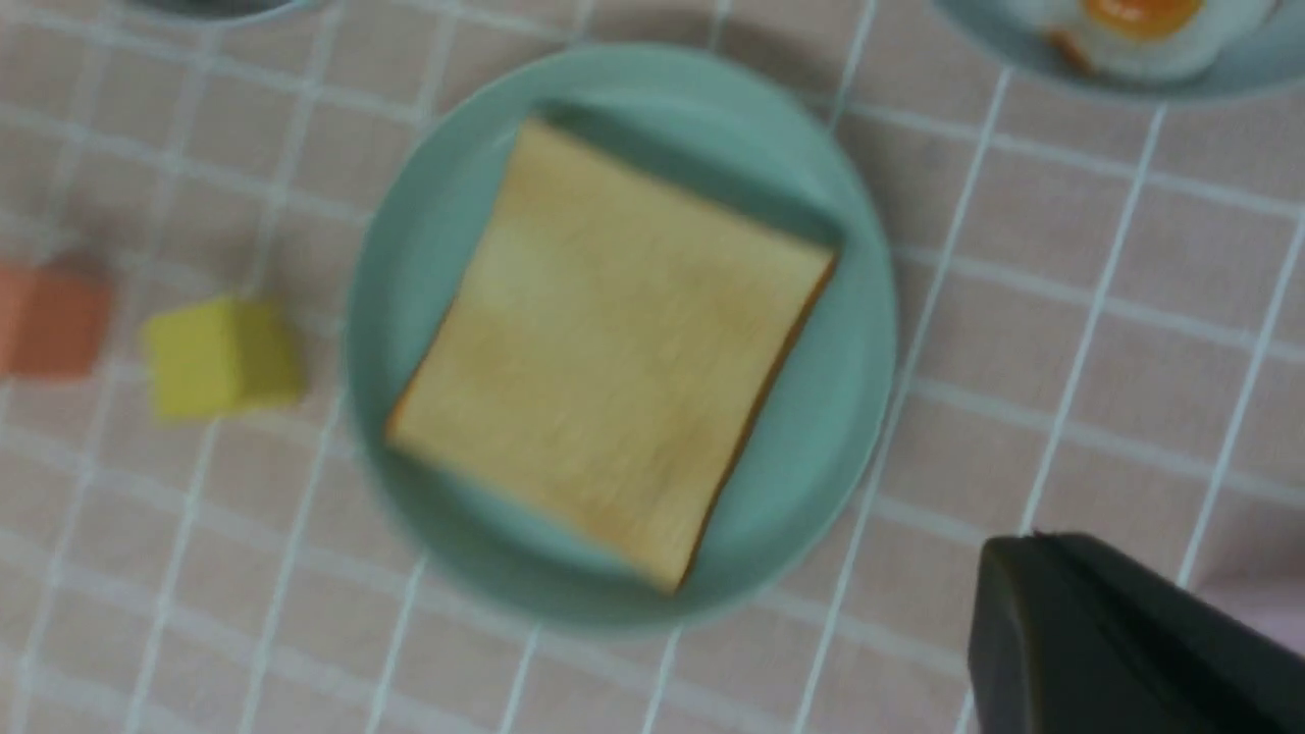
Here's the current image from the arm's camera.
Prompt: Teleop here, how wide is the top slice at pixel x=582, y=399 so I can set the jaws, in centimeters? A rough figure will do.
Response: approximately 11 cm

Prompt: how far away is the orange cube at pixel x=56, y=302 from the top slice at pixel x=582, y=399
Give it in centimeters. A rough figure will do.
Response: approximately 20 cm

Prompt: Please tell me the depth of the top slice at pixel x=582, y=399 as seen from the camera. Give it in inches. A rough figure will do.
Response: approximately 12 in

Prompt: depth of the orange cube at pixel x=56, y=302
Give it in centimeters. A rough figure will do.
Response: approximately 34 cm

